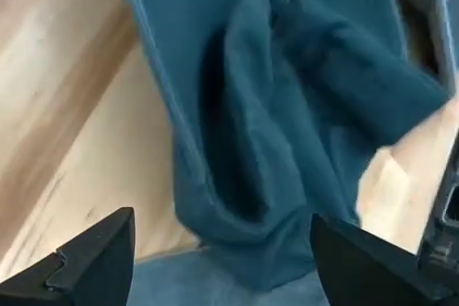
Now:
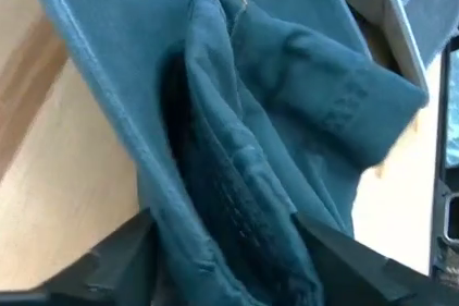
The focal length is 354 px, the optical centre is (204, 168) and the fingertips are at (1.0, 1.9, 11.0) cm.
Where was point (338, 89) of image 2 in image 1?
[364, 78]
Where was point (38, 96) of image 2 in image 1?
[116, 64]
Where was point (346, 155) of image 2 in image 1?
[364, 131]
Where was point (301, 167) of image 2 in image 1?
[322, 135]
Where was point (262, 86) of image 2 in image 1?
[303, 66]
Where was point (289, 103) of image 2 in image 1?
[322, 83]
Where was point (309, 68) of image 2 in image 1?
[343, 55]
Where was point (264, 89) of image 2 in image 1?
[304, 68]
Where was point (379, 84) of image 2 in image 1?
[401, 78]
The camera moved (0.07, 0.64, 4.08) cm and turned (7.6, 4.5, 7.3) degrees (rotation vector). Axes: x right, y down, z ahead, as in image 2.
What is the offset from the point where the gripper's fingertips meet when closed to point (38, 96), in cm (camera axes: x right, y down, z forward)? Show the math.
In image 1: (116, 64)
Lens distortion: small
Corrected for the turn = (116, 64) rotated by (-7.6, -4.5, -7.3) degrees = (79, 125)
Disparity in x = 79 - 38 = 41 px
Pixels from centre = 79 - 204 = -125 px
Depth = (focal length × move right - pixels from centre × move ahead) / disparity = (354 × 0.07 - (-125) × 4.08) / 41 = (24.78 - (-510)) / 41 = 534.78 / 41 = 13.0 cm
Right of the camera = (x - centre x) × depth / focal length = (38 - 204) × 13.0 / 354 = -6.1 cm
Down from the camera = (y - centre y) × depth / focal length = (96 - 168) × 13.0 / 354 = -2.6 cm
From the fingertips = (right, down, depth) - fingertips = (-6.1, -2.6, 13.0) - (1.0, 1.9, 11.0) = (-7.1, -4.5, 2.0) cm
Between the fingers? no
